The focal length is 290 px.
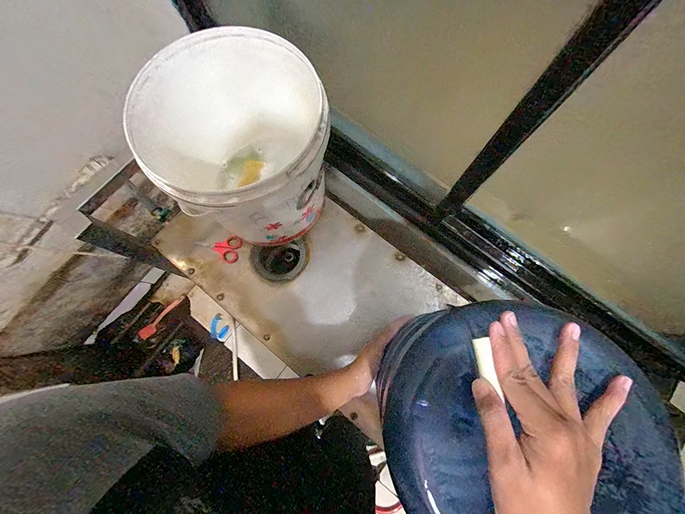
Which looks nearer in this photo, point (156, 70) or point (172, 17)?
point (156, 70)

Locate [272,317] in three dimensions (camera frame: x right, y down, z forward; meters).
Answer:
(-0.161, 0.140, 0.680)

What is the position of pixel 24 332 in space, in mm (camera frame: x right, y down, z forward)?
(-1056, 249, 978)

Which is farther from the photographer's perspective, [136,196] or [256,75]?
[136,196]

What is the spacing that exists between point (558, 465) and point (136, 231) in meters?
1.301

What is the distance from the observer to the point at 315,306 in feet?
2.242

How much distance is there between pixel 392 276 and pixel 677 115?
647 millimetres

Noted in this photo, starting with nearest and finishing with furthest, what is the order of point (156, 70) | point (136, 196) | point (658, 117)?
point (156, 70) < point (658, 117) < point (136, 196)

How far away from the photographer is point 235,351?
1.337 meters

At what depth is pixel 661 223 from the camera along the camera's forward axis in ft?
1.997

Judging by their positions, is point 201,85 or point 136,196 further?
point 136,196

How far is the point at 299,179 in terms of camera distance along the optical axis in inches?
18.43

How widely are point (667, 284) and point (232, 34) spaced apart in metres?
0.948

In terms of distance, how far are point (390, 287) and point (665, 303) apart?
1.776 feet

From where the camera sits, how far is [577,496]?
0.710ft

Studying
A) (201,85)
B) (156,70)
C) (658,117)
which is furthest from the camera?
(658,117)

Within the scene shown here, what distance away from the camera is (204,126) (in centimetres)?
62.2

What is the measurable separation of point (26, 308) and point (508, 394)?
133.9 cm

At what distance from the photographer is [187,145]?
62.0cm

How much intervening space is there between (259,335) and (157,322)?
104.2 centimetres

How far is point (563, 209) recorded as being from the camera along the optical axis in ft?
2.539

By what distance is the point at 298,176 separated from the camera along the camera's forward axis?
45.4 cm

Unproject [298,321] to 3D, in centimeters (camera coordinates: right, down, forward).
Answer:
(-10.0, 14.8, 67.5)
